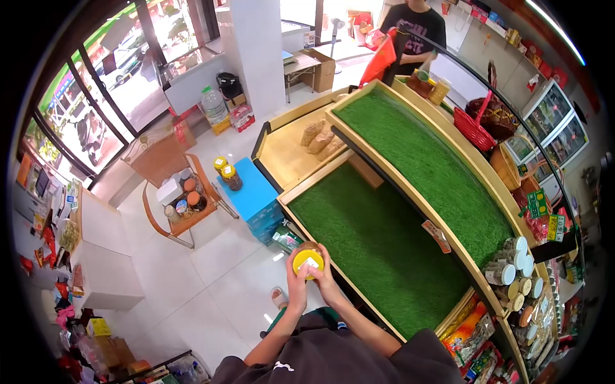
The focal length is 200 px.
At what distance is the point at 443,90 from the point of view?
2.575 feet

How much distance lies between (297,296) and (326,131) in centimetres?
99.8

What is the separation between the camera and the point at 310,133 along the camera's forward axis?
3.804 feet

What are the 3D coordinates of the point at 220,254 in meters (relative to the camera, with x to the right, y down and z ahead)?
(-0.799, 0.452, 1.518)

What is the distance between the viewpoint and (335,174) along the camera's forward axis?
1.103 meters

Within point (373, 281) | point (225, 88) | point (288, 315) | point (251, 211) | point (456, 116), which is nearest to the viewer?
point (288, 315)

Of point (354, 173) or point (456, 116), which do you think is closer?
point (456, 116)

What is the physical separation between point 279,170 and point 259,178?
0.482 feet

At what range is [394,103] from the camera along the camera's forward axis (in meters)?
0.736

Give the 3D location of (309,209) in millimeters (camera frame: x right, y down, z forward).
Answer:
(-26, 41, 1054)

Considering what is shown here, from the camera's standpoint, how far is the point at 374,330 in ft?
1.254

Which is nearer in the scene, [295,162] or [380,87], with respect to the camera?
[380,87]

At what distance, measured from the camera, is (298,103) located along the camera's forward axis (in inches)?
95.73

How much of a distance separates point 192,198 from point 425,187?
132.7 centimetres

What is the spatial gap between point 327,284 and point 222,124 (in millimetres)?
2223

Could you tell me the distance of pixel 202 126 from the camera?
208.8cm

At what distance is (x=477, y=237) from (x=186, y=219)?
166.7cm

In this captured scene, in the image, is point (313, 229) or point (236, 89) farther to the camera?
point (236, 89)

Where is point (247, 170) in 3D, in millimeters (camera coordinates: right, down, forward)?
(-394, -183, 1119)

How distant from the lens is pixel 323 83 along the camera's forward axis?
7.959ft

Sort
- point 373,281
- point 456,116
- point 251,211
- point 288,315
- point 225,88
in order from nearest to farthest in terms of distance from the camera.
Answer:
point 288,315, point 456,116, point 373,281, point 251,211, point 225,88

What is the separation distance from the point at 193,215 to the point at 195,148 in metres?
1.056

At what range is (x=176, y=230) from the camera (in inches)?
45.36
